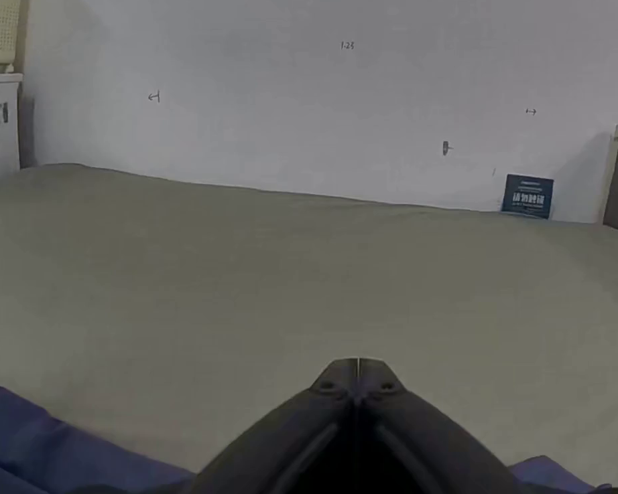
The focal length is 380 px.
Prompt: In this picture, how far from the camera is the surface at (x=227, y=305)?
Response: About 20.5 inches.

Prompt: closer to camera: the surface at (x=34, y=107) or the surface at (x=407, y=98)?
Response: The surface at (x=407, y=98).

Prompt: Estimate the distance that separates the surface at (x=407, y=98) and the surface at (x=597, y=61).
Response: About 26.9 inches.

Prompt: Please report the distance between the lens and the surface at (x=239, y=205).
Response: About 39.0 inches.

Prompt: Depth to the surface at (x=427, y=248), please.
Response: About 29.9 inches.

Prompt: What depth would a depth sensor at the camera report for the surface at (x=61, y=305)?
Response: About 18.3 inches.

